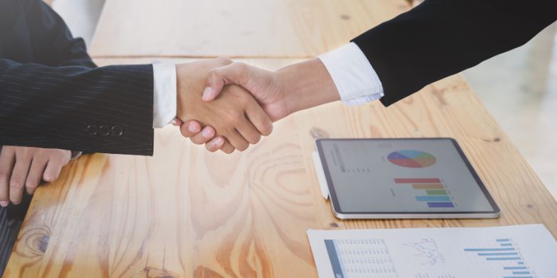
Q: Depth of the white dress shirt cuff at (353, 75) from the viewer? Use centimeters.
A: 134.9
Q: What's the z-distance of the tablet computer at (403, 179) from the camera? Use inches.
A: 48.5
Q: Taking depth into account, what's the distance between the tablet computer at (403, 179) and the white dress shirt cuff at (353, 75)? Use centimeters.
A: 20.0
